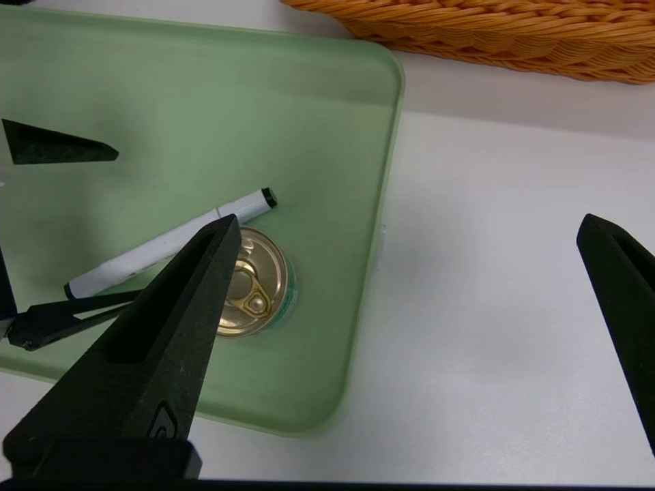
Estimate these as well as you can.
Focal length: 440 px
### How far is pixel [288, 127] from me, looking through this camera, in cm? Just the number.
32.2

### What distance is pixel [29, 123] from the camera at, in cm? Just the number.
36.3

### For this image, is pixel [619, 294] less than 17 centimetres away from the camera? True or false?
true

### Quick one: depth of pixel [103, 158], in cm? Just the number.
30.7

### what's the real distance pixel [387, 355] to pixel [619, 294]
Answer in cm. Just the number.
19.8

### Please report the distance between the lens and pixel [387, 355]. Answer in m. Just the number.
0.276

